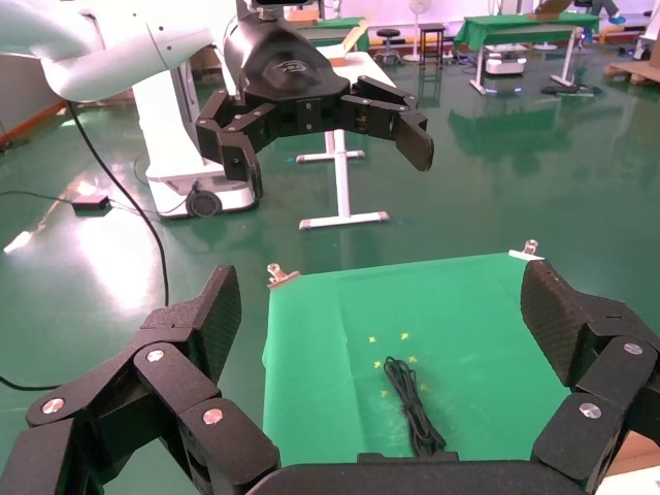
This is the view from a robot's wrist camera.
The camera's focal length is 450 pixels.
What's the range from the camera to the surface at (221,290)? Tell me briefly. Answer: Approximately 0.132 m.
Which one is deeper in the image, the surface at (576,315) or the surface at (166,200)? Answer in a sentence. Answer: I think the surface at (166,200).
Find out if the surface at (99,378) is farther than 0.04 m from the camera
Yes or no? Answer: yes
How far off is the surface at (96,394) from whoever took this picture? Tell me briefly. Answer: 0.092 m, roughly.
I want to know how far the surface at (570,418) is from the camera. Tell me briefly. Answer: Approximately 0.076 m.
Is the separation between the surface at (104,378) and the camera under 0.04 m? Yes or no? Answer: no
